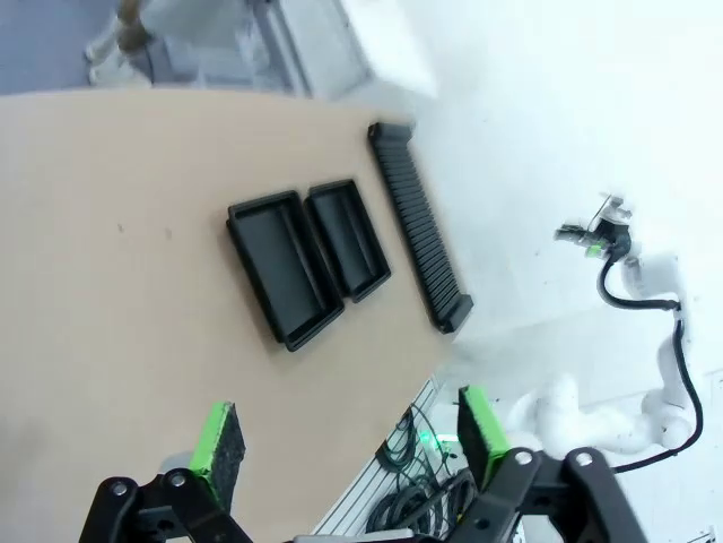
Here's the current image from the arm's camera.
| foreground pick, the spot at (162, 444) vs the trays at (284, 266) | spot at (162, 444) |
| depth reading for the spot at (73, 498) (millimetres) | 249 |
| range to the spot at (661, 225) (millimetres) | 1528 |
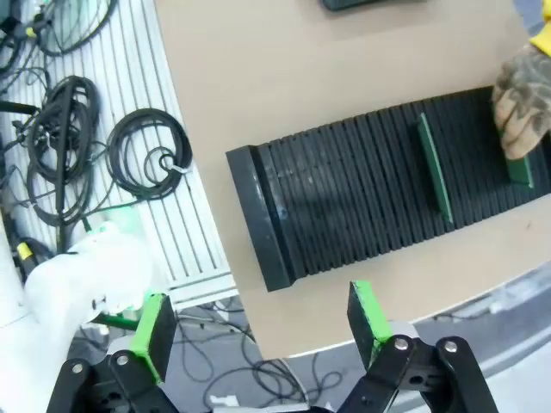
| foreground pick, the spot at (80, 275) vs the spot at (143, 263) | spot at (80, 275) |
| depth reading for the spot at (375, 85) (millimetres) | 380 |
| range to the long black slotted rack at (362, 197) (millimetres) | 371 |
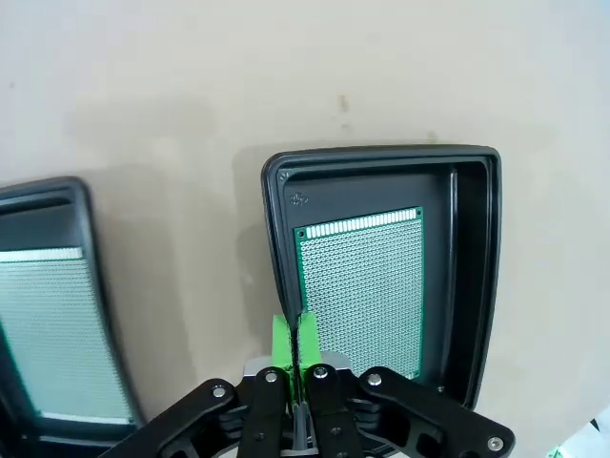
| depth reading for the black tray at (472, 277) (millimetres) | 184 |
| range to the spot at (144, 231) (millimetres) | 163 |
